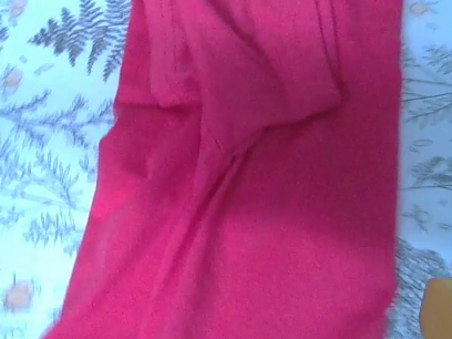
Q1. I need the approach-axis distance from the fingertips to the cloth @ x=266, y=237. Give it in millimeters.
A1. 99 mm

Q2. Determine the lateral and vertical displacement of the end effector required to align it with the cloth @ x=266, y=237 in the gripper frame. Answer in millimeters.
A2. right by 30 mm, down by 60 mm

